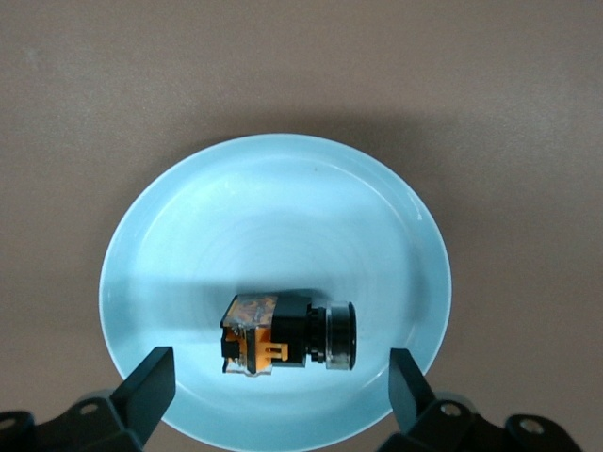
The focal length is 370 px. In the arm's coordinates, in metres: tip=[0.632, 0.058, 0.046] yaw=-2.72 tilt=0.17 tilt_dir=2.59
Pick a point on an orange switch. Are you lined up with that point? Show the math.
Orange switch: pixel (287, 336)
Where the gripper would land: (280, 352)
Gap right in the picture ≈ 0.005 m
Gap up in the picture ≈ 0.008 m
Picture right, in the arm's axes = (cos(yaw), sin(yaw)) = (cos(-2.72), sin(-2.72)) = (-0.912, -0.409)
Picture up, in the arm's axes = (-sin(yaw), cos(yaw)) = (0.409, -0.912)
Move = gap right · picture right + gap up · picture up = 0.005 · (-0.912, -0.409) + 0.008 · (0.409, -0.912) = (-0.001, -0.009) m
New position = tip + move = (0.632, 0.058) + (-0.001, -0.009) = (0.631, 0.049) m
Distance to move = √((-0.001)² + (-0.009)²) = 0.009 m
Lined up (within 0.02 m)? 0.009 < 0.02, so yes
